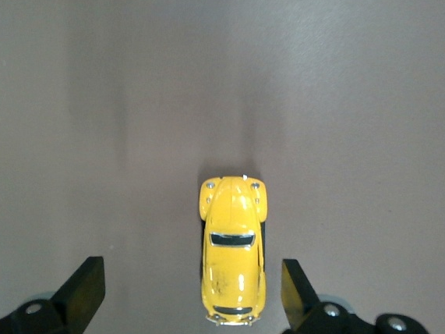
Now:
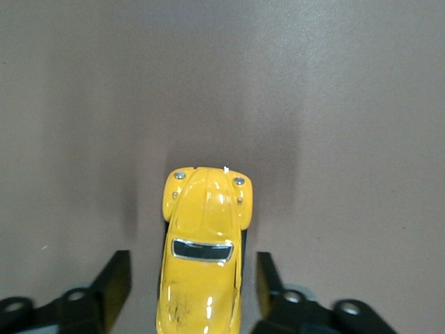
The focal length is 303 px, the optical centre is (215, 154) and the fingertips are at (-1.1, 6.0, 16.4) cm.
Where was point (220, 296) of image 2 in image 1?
[248, 272]
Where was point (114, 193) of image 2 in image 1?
[160, 200]
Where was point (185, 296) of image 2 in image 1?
[223, 273]
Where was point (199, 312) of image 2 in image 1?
[234, 284]
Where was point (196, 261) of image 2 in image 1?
[228, 247]
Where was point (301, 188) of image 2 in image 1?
[305, 186]
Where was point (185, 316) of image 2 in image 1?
[224, 288]
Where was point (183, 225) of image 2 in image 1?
[216, 222]
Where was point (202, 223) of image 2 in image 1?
[230, 219]
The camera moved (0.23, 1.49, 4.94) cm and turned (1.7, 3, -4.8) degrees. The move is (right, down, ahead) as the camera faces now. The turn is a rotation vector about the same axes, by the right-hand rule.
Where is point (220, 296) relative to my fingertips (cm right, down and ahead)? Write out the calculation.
Same point in image 1: (248, 272)
Lens distortion: small, but there's too little parallax to triangulate reliably
Estimated depth ≈ 14.4 cm
Right of the camera = (x - centre x) × depth / focal length = (220 - 215) × 14.4 / 303 = 0.2 cm
Down from the camera = (y - centre y) × depth / focal length = (296 - 154) × 14.4 / 303 = 6.7 cm
From the fingertips = (right, down, depth) - fingertips = (0.2, 6.7, 14.4) - (-1.1, 6.0, 16.4) = (1.3, 0.7, -2.0) cm
Between the fingers? yes
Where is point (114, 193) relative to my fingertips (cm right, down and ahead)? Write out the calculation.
Same point in image 1: (160, 200)
Lens distortion: small
Corrected for the turn = (160, 200) rotated by (-1.7, -3, 4.8) degrees = (139, 204)
Parallax in x = 139 - 114 = 25 px
Pixels from centre = 139 - 215 = -76 px
Depth = (focal length × move right - pixels from centre × move ahead) / parallax = (303 × 0.23 - (-76) × 4.94) / 25 = (69.69 - (-375.44)) / 25 = 445.13 / 25 = 17.8 cm
Right of the camera = (x - centre x) × depth / focal length = (114 - 215) × 17.8 / 303 = -5.9 cm
Down from the camera = (y - centre y) × depth / focal length = (193 - 154) × 17.8 / 303 = 2.3 cm
From the fingertips = (right, down, depth) - fingertips = (-5.9, 2.3, 17.8) - (-1.1, 6.0, 16.4) = (-4.8, -3.7, 1.4) cm
Between the fingers? no
